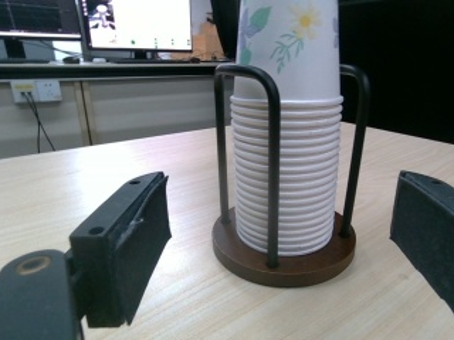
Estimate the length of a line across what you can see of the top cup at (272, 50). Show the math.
Actual size ≈ 5.8 cm
Edge pixels: (237, 50), (338, 50)
Size in pixels = 338 - 237 = 101 px
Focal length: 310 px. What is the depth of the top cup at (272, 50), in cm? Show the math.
Depth = focal length × actual size / size in pixels = 310 × 5.8 / 101 = 17.8 cm
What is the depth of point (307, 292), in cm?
18.8
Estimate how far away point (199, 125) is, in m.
1.831
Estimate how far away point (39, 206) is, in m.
0.286
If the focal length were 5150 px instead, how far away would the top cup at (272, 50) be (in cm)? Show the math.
Depth = focal length × actual size / size in pixels = 5150 × 5.8 / 101 = 295.7 cm
